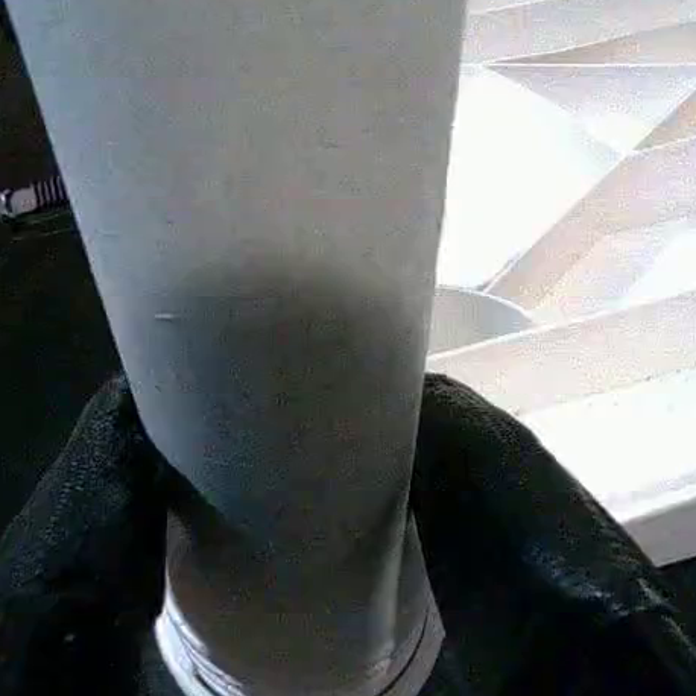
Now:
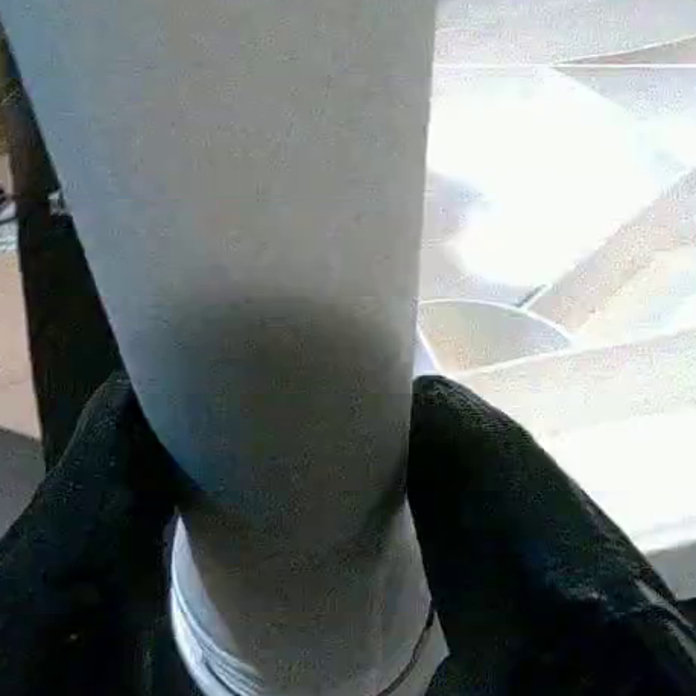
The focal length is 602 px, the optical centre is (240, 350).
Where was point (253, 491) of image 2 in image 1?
on the gripper
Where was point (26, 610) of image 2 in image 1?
on the gripper
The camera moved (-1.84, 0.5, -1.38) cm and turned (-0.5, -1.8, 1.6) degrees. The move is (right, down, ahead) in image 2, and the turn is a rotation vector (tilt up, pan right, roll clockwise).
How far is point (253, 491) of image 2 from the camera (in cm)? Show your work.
Match in image 1: it moves with the camera, so can't triangulate
Estimated depth: about 8.3 cm
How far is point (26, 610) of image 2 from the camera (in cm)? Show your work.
Match in image 1: it moves with the camera, so can't triangulate
Estimated depth: about 6.4 cm
